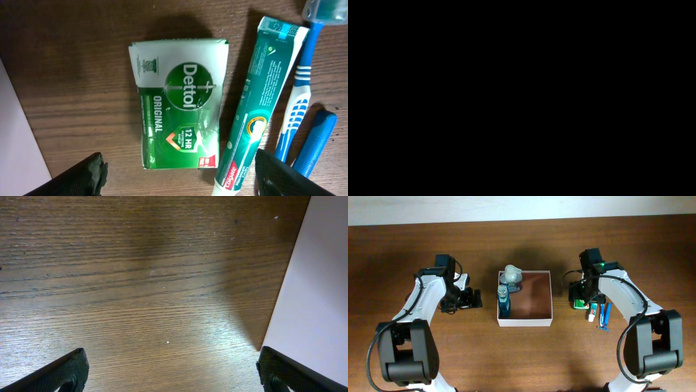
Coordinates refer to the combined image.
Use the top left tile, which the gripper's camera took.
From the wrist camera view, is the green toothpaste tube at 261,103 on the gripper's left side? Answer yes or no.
No
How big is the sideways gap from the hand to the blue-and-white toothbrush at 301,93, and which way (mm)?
Right: 87 millimeters
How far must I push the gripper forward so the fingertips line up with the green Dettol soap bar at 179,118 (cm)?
2.1 centimeters
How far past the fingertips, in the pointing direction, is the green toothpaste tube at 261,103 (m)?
0.035 meters
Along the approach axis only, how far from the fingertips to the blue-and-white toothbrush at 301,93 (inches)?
1.5 inches
